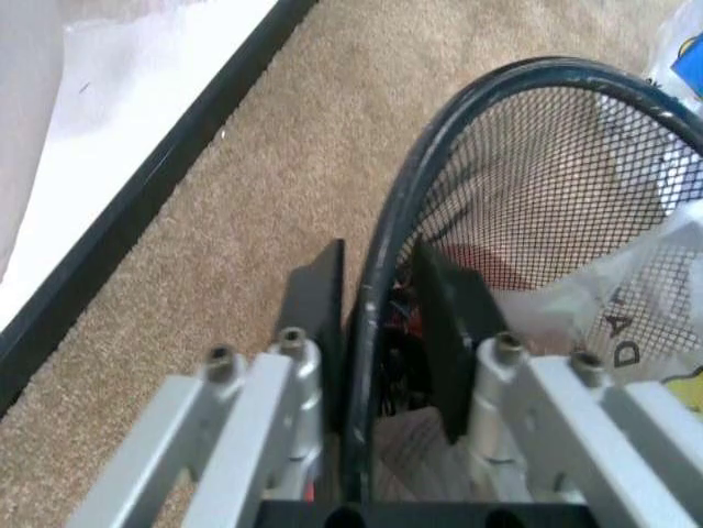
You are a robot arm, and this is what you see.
Tell me how far into the scene the surface at (x=90, y=466) sits, measured from the camera. Use cm. Format: JSON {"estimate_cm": 26.5}
Please report the distance between the lens and the surface at (x=69, y=229). Use cm. Format: JSON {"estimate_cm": 23.4}
Distance of the surface at (x=321, y=127) from the lens? Use cm. Format: JSON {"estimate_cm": 41.8}
Between the surface at (x=26, y=359) and the surface at (x=314, y=105), which is at greater depth? Format: JSON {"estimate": "surface at (x=314, y=105)"}
Could you estimate how far the surface at (x=84, y=139) is from the camera? Use cm. Format: JSON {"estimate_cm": 21.2}
dist the surface at (x=90, y=466) to the surface at (x=314, y=105)? Use cm. Format: JSON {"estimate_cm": 33.9}
